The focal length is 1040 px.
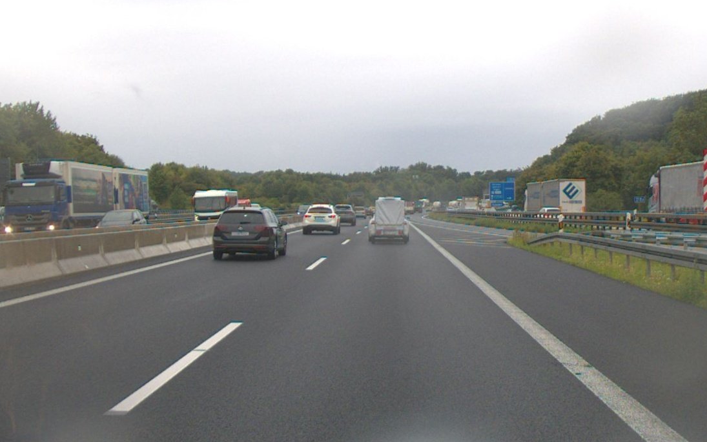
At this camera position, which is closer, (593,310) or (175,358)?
(175,358)

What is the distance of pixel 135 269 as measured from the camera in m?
25.5

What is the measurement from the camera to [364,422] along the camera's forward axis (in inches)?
295

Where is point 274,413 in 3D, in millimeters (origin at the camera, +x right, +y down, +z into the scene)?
(-588, 1373, 7879)

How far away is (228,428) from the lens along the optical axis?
7.36m

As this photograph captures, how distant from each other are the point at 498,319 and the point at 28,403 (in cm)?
771

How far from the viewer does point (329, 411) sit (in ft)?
26.1

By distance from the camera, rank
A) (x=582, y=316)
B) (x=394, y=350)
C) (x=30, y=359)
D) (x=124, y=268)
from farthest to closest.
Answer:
(x=124, y=268), (x=582, y=316), (x=394, y=350), (x=30, y=359)

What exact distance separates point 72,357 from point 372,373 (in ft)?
10.2

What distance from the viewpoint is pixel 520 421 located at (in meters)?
7.54

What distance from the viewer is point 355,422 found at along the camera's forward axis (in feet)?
24.5

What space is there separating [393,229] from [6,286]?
2605 cm

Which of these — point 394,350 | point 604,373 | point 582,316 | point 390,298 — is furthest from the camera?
point 390,298

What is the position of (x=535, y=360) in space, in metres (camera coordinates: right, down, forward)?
(1.84, 1.34, 10.44)

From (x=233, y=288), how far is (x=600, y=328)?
8.20 meters

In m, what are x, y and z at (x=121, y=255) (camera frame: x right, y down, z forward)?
(-5.88, 0.82, 26.80)

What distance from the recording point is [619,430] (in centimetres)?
720

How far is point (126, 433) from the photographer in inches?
285

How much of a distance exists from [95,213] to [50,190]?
323 cm

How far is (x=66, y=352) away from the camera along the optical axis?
11.2m

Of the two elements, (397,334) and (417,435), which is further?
(397,334)

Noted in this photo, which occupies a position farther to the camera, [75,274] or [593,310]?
[75,274]

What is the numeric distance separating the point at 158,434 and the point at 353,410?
5.08 feet
